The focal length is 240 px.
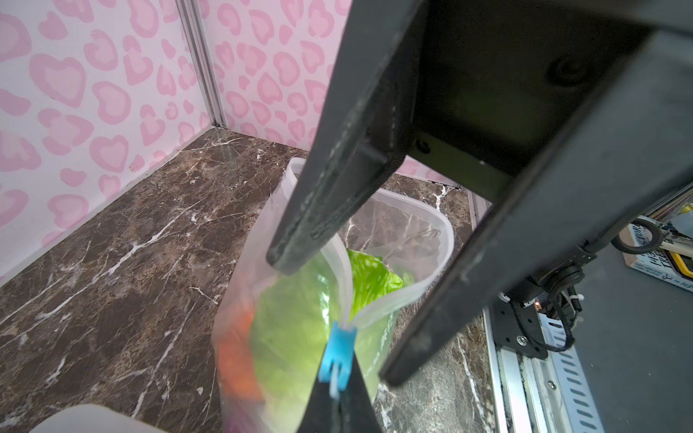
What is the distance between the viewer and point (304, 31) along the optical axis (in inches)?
21.53

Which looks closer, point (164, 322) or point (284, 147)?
point (164, 322)

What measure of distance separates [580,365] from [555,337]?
40mm

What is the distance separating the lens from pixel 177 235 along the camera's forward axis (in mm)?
438

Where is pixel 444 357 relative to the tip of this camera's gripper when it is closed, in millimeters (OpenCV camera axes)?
(151, 135, 247)

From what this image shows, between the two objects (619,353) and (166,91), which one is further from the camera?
(166,91)

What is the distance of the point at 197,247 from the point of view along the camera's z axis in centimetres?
42.6

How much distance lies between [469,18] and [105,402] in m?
0.448

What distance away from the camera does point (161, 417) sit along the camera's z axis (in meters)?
0.276

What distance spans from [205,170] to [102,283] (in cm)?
27.8

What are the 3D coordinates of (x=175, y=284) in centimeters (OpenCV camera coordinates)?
(-25.3, 10.0, 37.9)

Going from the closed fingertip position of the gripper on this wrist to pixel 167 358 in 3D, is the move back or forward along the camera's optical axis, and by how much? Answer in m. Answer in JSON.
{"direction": "forward", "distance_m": 0.220}

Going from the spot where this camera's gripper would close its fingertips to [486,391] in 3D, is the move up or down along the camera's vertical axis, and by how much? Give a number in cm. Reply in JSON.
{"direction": "down", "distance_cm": 16.5}

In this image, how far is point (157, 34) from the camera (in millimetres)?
526

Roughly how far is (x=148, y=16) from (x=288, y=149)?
1.212 ft

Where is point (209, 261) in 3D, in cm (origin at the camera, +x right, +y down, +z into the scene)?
(-21.7, 7.2, 41.0)

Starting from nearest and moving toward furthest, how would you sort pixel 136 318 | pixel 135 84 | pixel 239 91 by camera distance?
1. pixel 136 318
2. pixel 135 84
3. pixel 239 91

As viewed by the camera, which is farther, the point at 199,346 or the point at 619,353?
the point at 619,353

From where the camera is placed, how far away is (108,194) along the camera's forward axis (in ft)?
1.595

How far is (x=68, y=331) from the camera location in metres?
0.324

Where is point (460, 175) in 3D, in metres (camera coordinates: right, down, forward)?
(0.051, -0.016, 0.101)

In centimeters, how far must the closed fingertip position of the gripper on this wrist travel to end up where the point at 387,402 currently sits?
27.4

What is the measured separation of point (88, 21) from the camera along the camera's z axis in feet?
1.352

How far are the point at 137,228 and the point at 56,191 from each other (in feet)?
0.465

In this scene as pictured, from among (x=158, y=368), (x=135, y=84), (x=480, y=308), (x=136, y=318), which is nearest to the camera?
(x=480, y=308)

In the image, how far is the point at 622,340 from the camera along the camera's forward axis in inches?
14.72

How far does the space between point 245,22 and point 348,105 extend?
2.218 ft
